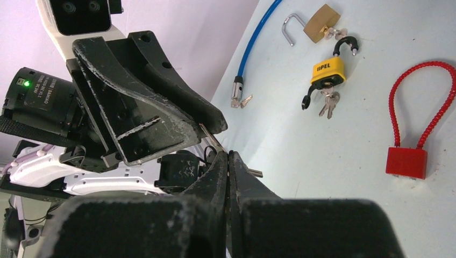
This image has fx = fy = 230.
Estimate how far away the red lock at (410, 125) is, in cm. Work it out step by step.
Real size ≈ 13.9 cm
Edge pixels: (393, 174), (435, 61)
Apparent size = √((435 - 393)² + (174 - 61)²) = 121 px
Distance = focal length · real size / apparent size = 230 · 13.9 / 121 = 26.4 cm
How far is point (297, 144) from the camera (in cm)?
39.4
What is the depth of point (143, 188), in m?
0.446
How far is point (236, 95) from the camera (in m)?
0.561
